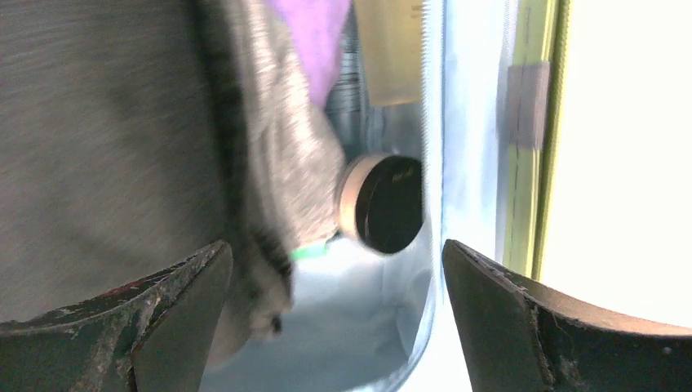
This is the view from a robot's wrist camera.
(1) The purple cloth located at [315, 40] — depth? Reply in plain English.
Solution: Seen from the camera, the purple cloth located at [315, 40] lies at a depth of 18.4cm.
(2) Which is further into the scene, the black lid located at [391, 203] or point [264, 160]? Reply in plain English.
Solution: Ranking the black lid located at [391, 203] and point [264, 160] by depth, the farther comes out as the black lid located at [391, 203].
(3) Checking: how far is point [481, 149] from my camera right now? Reply in plain English.
Solution: The distance between the lens and point [481, 149] is 14.6cm.
(4) What's the camera's distance to point [59, 286]? Reply in plain English.
Solution: The distance between the lens and point [59, 286] is 14.9cm.
